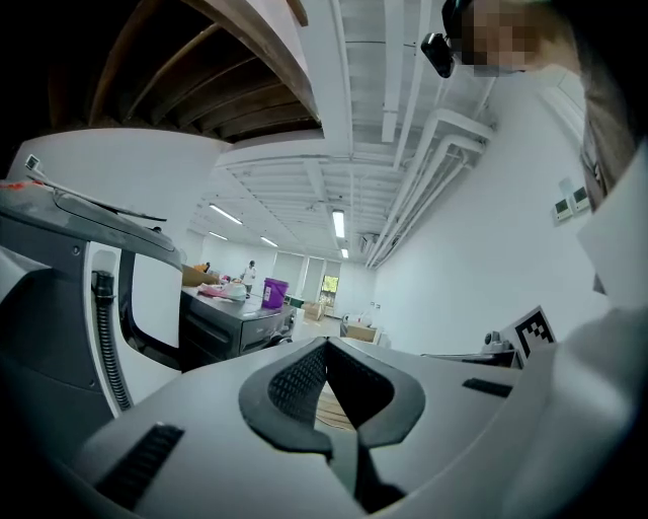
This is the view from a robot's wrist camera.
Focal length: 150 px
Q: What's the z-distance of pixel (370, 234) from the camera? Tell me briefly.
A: 3.68 metres from the camera.
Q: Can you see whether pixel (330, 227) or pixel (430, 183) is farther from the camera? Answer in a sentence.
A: The farther one is pixel (330, 227).
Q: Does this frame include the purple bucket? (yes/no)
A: yes
